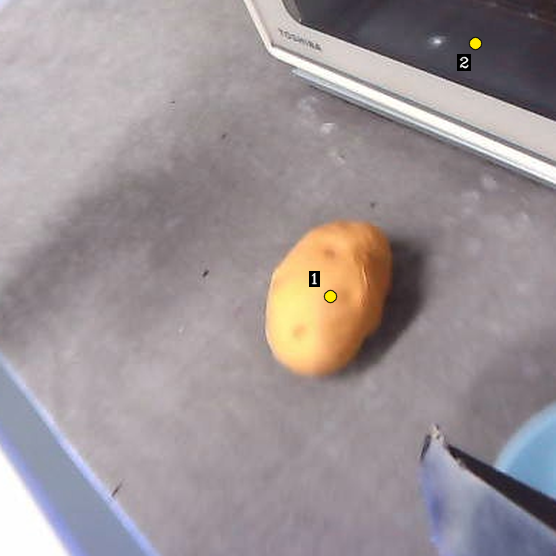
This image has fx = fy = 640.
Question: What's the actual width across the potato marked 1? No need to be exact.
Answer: About 3 inches

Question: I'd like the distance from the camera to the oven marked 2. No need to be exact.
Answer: About 13 inches

